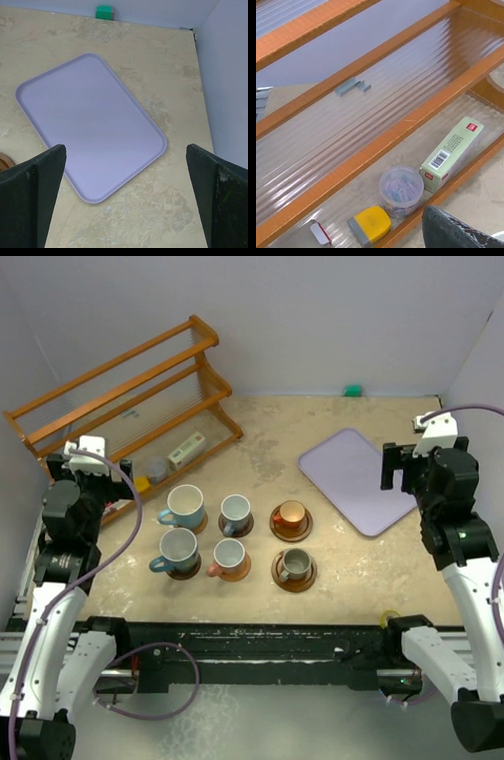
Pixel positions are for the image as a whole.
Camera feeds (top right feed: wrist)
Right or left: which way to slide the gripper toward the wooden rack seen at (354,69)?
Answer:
right
